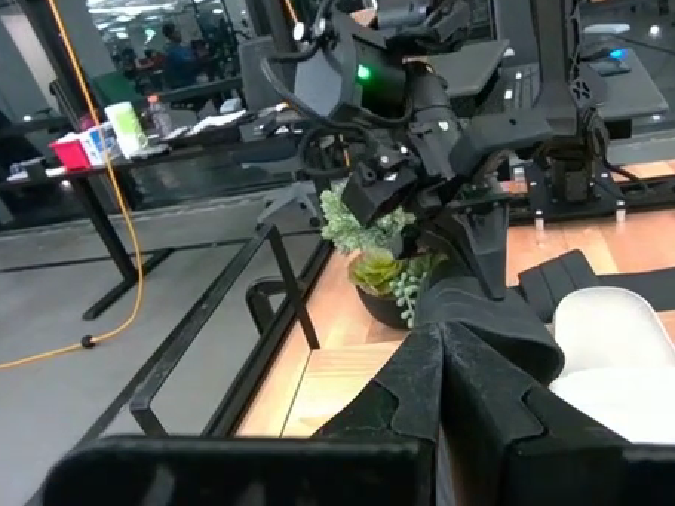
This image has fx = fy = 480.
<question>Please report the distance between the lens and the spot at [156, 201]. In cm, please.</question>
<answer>Roughly 406.7 centimetres from the viewpoint.</answer>
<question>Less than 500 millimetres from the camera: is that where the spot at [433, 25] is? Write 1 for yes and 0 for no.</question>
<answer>1</answer>
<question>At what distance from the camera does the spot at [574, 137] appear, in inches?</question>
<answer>Its depth is about 23.1 inches.</answer>
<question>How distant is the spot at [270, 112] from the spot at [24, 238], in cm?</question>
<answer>Looks like 333.5 centimetres.</answer>
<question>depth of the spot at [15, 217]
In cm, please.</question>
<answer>Roughly 463.3 centimetres.</answer>
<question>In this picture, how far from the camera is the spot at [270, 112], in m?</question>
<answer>It's 2.465 metres away.</answer>
